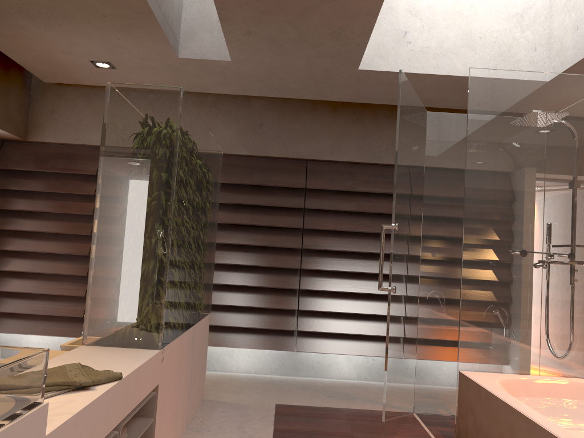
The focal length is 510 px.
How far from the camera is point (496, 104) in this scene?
2874mm

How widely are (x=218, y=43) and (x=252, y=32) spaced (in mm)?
619

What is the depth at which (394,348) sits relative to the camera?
9.85 ft

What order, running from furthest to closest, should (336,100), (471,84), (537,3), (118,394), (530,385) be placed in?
(336,100) → (537,3) → (471,84) → (530,385) → (118,394)

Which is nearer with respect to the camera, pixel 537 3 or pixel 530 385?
pixel 530 385

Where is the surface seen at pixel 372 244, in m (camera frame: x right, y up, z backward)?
(0.75, -0.24, -4.74)

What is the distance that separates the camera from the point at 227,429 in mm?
3049

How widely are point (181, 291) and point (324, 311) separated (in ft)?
7.46

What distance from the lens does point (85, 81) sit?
4.53 meters

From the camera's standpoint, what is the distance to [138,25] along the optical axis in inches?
130

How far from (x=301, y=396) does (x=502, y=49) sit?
305 centimetres

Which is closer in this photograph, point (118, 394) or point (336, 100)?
point (118, 394)

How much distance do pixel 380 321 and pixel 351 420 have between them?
1.48m

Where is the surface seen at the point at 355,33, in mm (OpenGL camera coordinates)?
(405, 1182, -3219)

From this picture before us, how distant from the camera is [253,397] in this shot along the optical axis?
12.3 feet

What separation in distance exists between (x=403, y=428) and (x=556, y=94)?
2.24 meters

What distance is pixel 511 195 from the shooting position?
284 cm

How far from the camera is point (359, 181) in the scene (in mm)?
4797

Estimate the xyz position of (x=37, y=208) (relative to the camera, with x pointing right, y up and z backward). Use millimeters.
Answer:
(-2368, 98, -4715)

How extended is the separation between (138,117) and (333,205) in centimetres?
268

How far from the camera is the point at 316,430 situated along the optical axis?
3.12m

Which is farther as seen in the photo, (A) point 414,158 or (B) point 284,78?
(B) point 284,78

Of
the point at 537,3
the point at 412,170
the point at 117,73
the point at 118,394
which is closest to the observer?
the point at 118,394
